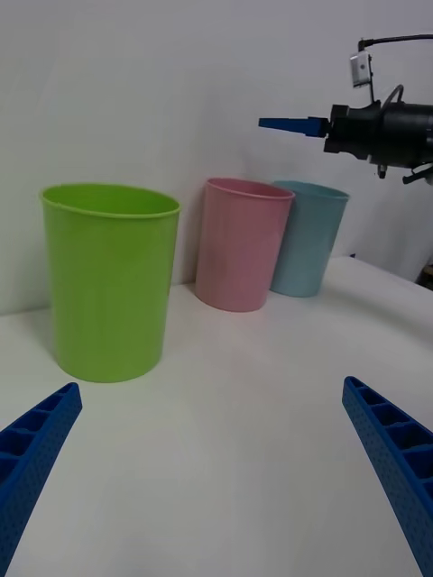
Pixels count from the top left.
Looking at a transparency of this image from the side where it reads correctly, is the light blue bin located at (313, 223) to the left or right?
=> Right
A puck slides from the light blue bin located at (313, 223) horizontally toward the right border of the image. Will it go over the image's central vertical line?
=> No
